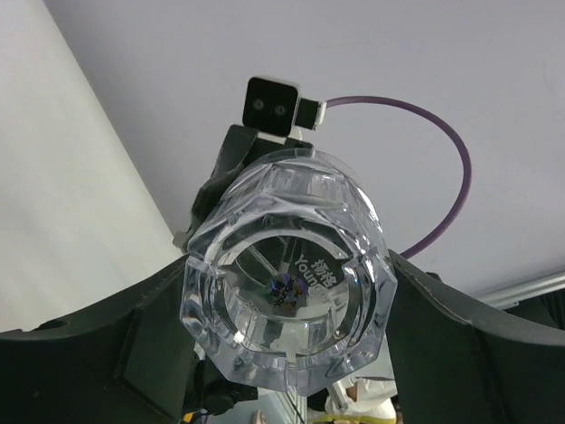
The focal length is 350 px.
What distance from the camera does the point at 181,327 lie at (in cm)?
11.6

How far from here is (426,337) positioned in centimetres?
9.2

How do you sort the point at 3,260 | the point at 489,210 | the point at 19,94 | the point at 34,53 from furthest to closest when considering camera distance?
the point at 489,210, the point at 34,53, the point at 19,94, the point at 3,260

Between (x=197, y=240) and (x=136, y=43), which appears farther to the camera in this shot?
(x=136, y=43)

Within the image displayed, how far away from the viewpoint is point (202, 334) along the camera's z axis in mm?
117

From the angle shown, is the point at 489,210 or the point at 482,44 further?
the point at 489,210

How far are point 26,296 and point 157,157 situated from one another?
1.270 ft

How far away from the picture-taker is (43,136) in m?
0.457

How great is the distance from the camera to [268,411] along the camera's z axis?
0.791 meters

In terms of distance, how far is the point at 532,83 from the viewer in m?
0.611

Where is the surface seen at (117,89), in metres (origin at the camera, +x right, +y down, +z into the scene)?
(-0.306, -0.225, 0.652)

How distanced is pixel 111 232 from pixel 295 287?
0.476 m

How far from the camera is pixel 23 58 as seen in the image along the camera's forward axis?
47.2 centimetres

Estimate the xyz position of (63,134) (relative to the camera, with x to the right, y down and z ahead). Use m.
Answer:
(-0.307, -0.109, 0.495)

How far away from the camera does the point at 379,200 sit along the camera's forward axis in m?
0.709

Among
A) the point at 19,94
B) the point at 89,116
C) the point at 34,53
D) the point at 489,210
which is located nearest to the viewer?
the point at 19,94

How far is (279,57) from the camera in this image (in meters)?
0.623

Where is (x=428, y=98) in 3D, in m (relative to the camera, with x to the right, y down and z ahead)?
(0.263, -0.204, 0.632)

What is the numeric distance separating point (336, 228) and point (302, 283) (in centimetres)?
2.4

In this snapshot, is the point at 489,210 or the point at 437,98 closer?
the point at 437,98

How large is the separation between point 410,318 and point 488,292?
79.6 centimetres

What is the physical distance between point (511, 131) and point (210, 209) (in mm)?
680

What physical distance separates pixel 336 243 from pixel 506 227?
0.750 metres
